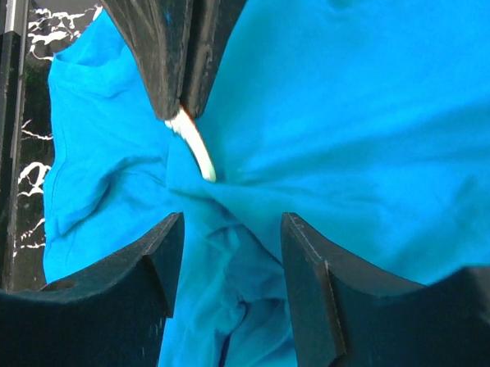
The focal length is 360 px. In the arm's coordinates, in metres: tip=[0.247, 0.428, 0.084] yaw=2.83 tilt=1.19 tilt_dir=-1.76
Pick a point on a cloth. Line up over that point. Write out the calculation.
Cloth: pixel (388, 124)
Where the gripper would land: (244, 229)
Gap right in the picture ~ 0.078 m
Gap up in the picture ~ 0.054 m
Picture right, in the arm's axes = (cos(yaw), sin(yaw)) = (cos(2.83), sin(2.83)) = (-0.952, 0.307)
Picture up, in the arm's axes = (-sin(yaw), cos(yaw)) = (-0.307, -0.952)
Move = gap right * picture right + gap up * picture up = 0.078 * (-0.952, 0.307) + 0.054 * (-0.307, -0.952) = (-0.091, -0.027) m
Goal = tip + move = (0.247, 0.428) + (-0.091, -0.027) = (0.156, 0.401) m
Distance to move = sqrt((-0.091)**2 + (-0.027)**2) = 0.095 m
Lined up to begin with (within 0.02 m)? 0.095 >= 0.02, so no
